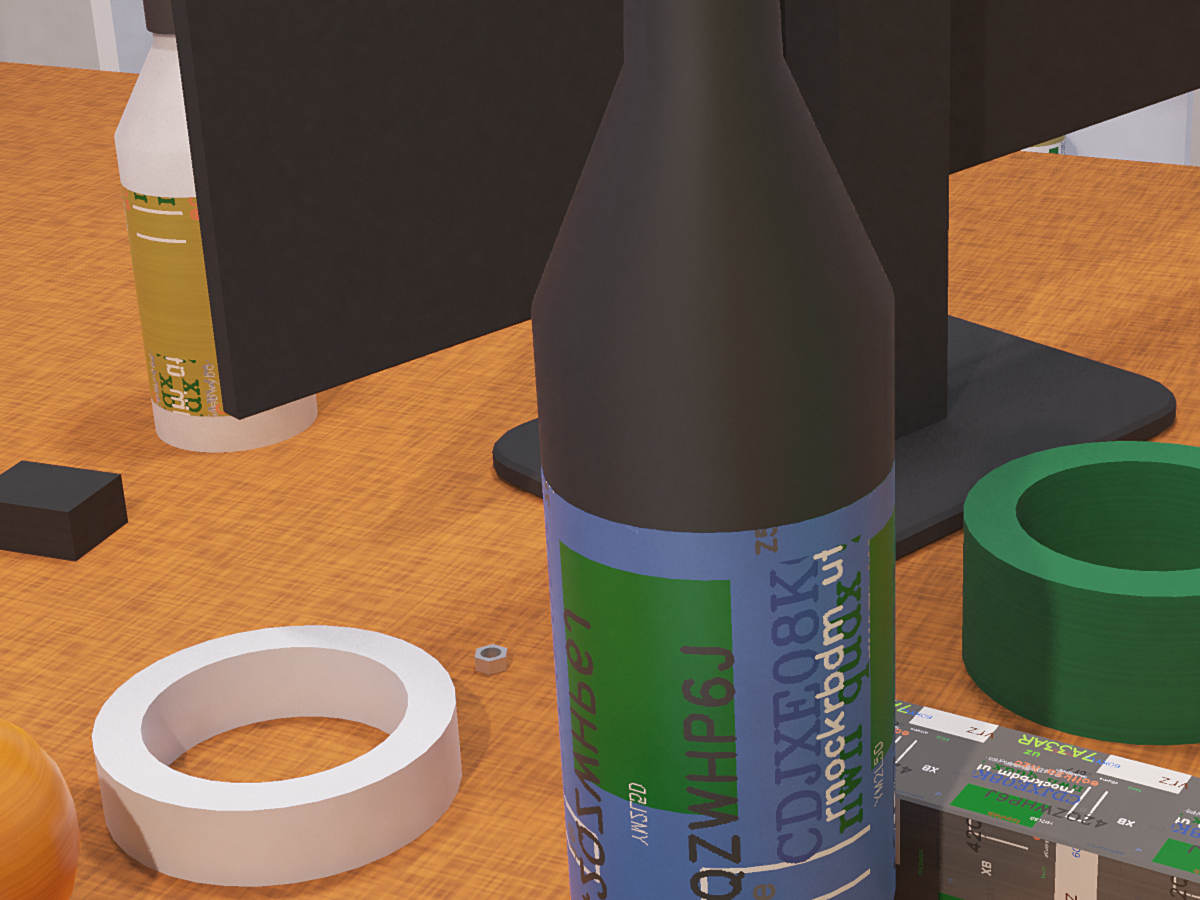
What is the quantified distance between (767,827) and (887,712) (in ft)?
0.126

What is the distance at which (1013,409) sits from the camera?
86.9 cm

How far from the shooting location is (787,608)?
47.8cm

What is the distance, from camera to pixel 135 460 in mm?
893

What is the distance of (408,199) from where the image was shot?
2.317ft

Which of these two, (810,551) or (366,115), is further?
(366,115)

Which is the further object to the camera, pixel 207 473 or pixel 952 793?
pixel 207 473

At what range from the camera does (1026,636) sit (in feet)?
2.214

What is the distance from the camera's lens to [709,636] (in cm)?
47.8

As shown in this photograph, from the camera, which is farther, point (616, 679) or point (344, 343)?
point (344, 343)

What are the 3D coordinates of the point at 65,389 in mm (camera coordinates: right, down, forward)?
(-221, -25, 964)

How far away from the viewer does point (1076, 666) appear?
0.666 metres

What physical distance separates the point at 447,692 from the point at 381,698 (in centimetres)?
3.2

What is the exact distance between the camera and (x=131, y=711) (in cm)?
66.9

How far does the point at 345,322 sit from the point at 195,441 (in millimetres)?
211

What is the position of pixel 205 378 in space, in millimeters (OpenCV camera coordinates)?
(-149, -27, 884)

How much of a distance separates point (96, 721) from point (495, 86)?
8.87 inches
